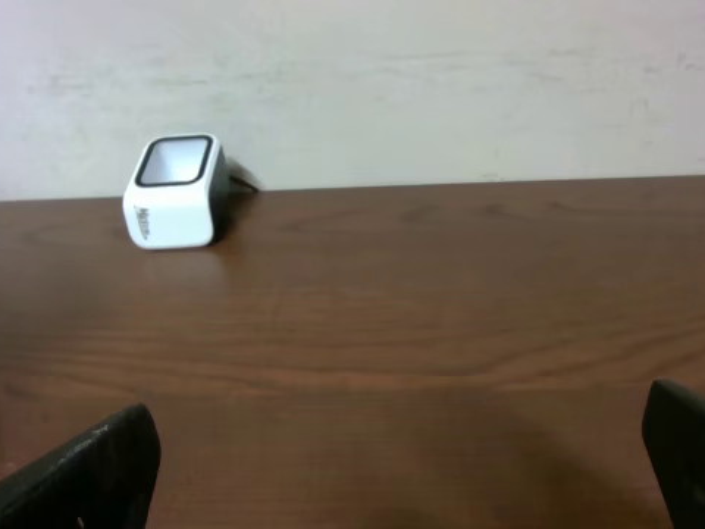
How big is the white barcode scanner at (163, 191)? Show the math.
Actual size ≈ 10.3 cm
Edge pixels: (125, 191), (228, 191)
Size in pixels = 228 − 125 = 103 px
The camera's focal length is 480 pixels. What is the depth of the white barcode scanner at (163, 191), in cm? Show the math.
Distance from the camera = focal length × actual size ÷ size in pixels = 480 × 10.3 ÷ 103 = 48.0 cm
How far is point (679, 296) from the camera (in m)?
0.386
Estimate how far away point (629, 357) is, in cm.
32.9
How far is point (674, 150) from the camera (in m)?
0.576
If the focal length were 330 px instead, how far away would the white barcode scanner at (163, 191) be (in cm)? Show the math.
Distance from the camera = focal length × actual size ÷ size in pixels = 330 × 10.3 ÷ 103 = 33.0 cm
